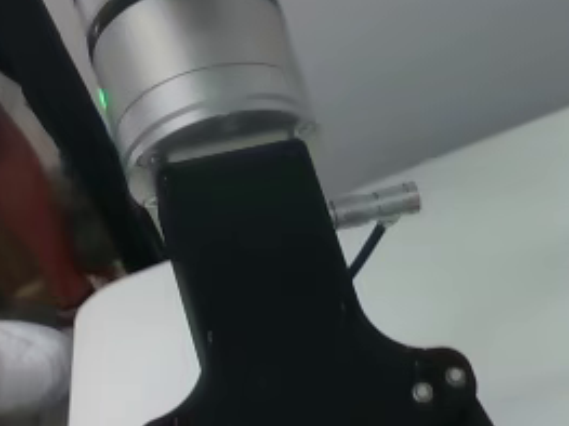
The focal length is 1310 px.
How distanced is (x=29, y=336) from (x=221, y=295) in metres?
1.181

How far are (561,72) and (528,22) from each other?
44 millimetres

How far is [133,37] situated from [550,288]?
0.317 m

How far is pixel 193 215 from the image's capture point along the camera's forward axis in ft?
1.151

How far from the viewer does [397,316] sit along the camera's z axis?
657mm

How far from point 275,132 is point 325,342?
0.202ft

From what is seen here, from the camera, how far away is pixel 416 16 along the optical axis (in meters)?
0.878

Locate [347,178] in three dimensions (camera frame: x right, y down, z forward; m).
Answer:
(0.045, -0.025, 0.941)

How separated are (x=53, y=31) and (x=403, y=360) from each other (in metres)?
0.596

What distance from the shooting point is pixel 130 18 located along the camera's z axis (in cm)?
37.2

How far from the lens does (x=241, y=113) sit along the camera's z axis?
357 mm

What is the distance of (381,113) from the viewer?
914 millimetres

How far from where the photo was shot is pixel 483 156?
76.2 centimetres

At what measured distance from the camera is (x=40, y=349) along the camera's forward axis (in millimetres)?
1479

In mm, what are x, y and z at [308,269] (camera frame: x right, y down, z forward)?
(6, 15, 346)

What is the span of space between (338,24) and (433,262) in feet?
0.826

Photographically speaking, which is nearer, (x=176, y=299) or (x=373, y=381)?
(x=373, y=381)

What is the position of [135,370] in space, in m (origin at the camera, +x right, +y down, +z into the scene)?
(-0.079, 0.084, 0.710)

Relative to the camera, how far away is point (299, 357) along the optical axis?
1.110 ft
